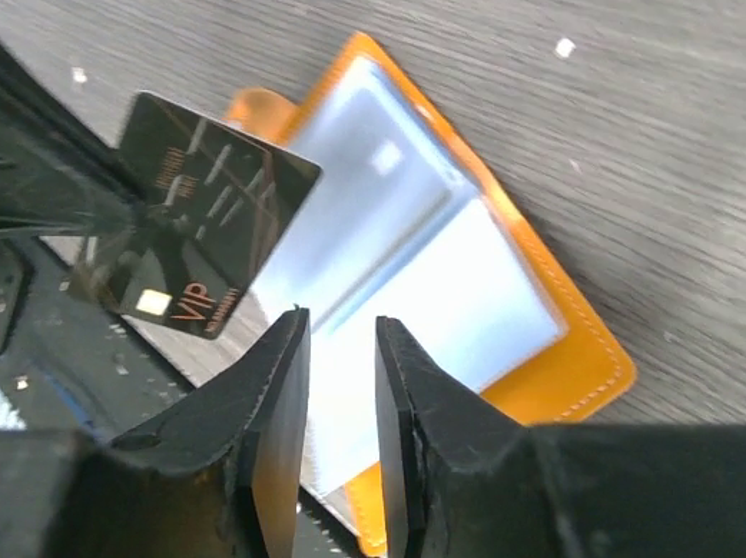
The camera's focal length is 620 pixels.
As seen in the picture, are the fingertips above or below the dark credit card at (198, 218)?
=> Below
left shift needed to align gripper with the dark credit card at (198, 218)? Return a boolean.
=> True
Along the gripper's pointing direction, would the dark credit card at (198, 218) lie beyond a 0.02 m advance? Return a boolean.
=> True
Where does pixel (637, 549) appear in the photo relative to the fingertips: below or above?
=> Below
